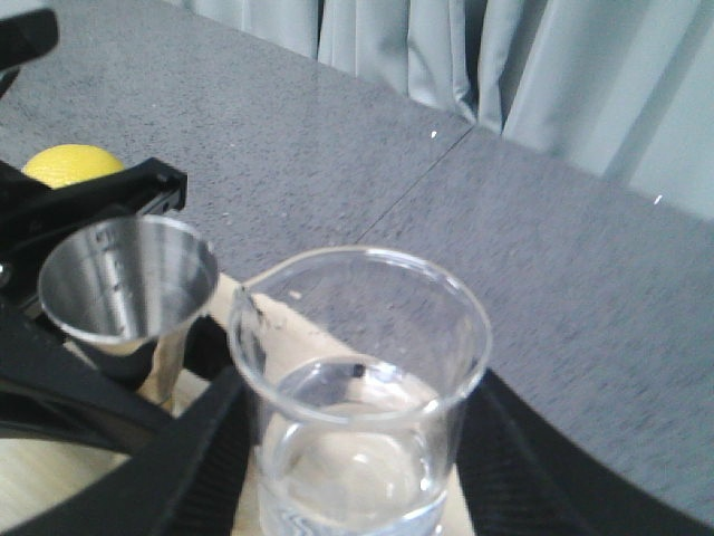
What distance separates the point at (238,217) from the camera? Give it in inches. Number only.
16.0

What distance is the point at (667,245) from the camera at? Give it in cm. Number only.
45.3

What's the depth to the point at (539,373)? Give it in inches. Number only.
13.3

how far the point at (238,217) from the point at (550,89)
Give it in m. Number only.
0.305

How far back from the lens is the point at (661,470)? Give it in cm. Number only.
30.0

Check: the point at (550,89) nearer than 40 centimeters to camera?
no

